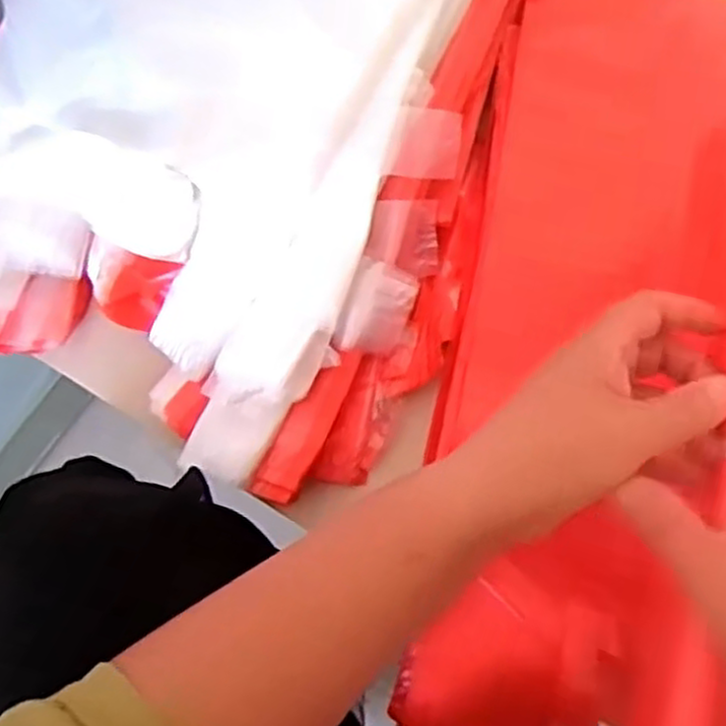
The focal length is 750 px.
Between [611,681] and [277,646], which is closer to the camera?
[277,646]

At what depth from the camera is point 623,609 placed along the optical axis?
1.337 ft

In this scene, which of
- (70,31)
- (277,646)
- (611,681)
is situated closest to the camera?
(277,646)

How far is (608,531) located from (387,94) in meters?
0.287

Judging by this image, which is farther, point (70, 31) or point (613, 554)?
point (70, 31)

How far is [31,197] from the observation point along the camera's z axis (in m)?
0.481

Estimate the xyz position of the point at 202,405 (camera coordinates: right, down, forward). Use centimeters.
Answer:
(-9.4, 2.5, 47.6)

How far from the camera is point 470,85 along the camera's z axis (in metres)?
0.492

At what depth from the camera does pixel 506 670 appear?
0.428 metres

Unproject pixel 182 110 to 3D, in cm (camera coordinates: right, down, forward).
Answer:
(-10.2, -14.8, 45.0)

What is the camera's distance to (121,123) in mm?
459

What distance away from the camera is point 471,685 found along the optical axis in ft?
1.419

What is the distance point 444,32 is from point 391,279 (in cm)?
16.5

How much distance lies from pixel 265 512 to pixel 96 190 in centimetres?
22.0

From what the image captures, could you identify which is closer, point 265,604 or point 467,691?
point 265,604

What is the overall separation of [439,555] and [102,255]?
0.316 meters

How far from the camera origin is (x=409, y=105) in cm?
45.2

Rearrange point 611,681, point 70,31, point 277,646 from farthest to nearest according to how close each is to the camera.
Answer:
1. point 70,31
2. point 611,681
3. point 277,646

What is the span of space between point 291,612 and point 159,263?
10.44 inches

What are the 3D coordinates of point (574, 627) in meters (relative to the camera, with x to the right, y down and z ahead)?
(0.121, 0.149, 0.418)

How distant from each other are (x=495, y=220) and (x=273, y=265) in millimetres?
144

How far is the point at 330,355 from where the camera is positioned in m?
0.461

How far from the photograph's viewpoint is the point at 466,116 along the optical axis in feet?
1.623
